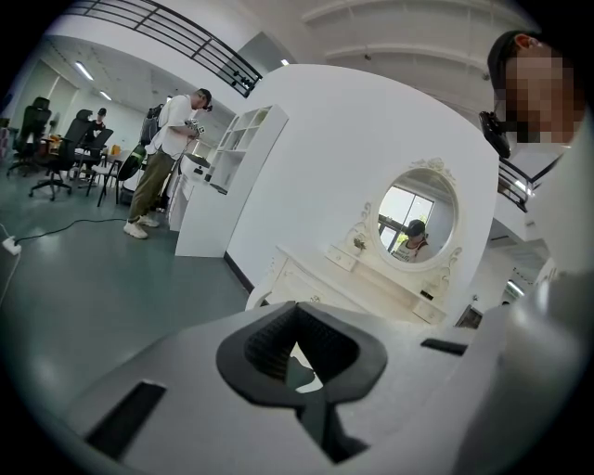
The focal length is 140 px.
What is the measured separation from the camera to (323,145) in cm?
107.3

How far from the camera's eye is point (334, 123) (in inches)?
40.94

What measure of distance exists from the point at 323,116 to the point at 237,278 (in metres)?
1.92

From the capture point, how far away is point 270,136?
4.551 feet

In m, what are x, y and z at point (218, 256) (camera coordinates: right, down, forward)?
(-0.966, 0.270, 1.604)

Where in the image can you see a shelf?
(223, 186)

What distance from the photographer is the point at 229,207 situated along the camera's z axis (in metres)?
1.44

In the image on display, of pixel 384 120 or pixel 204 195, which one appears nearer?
pixel 384 120

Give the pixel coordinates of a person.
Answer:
[167,158]

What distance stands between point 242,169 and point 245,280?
3.871 feet

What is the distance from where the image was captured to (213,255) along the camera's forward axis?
60.59 inches

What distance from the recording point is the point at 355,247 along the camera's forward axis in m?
0.75

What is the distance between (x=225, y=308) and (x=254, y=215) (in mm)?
928

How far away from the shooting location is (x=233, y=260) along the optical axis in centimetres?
154.4

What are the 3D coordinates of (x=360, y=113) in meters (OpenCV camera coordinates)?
(0.549, -1.038, 0.909)

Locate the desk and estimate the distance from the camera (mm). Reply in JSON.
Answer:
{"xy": [316, 283], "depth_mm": 499}

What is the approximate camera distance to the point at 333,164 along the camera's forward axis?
3.261 ft

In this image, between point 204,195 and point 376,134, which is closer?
point 376,134

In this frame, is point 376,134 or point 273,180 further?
point 273,180

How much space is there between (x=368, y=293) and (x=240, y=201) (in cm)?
150.1
